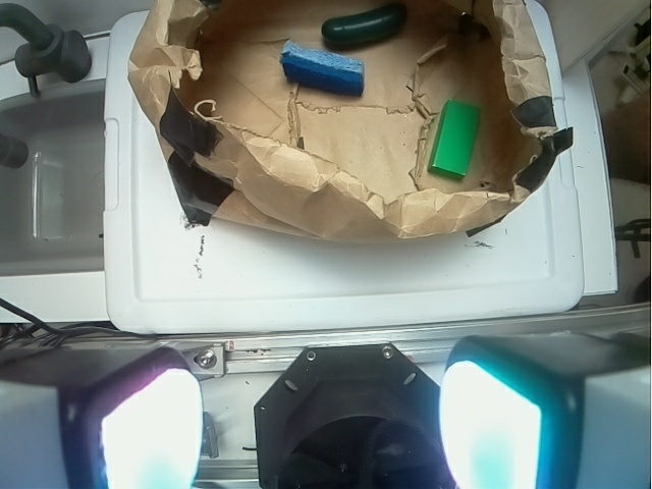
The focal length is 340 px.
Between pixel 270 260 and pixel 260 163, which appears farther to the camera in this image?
pixel 270 260

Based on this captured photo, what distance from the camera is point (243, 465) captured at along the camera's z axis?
0.891 ft

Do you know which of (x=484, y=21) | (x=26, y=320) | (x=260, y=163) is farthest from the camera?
(x=26, y=320)

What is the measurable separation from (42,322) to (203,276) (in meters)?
0.16

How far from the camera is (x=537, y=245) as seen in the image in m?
0.28

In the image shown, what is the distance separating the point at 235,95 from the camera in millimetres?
293

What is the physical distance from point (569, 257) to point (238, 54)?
13.45 inches

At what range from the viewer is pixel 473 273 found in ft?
0.91

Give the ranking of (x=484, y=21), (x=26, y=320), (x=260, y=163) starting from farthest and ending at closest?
1. (x=26, y=320)
2. (x=484, y=21)
3. (x=260, y=163)

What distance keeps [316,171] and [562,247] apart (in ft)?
0.79

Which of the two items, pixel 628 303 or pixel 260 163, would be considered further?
pixel 628 303

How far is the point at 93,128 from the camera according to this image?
0.31m

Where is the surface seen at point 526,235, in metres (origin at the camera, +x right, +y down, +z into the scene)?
(0.185, -0.012, 0.279)

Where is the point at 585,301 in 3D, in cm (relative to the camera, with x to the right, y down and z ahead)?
(24.4, 4.6, 28.0)

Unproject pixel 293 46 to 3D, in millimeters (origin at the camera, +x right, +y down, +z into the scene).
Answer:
(-13, -163, 264)

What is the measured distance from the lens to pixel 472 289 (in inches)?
10.90

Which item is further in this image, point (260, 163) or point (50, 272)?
point (50, 272)

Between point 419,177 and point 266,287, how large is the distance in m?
0.16

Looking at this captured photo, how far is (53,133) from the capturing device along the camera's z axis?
1.018 ft

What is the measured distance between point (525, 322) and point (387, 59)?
257 mm

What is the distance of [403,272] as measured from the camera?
27.9 cm

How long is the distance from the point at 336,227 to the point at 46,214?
28.9 centimetres

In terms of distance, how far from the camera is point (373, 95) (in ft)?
0.96
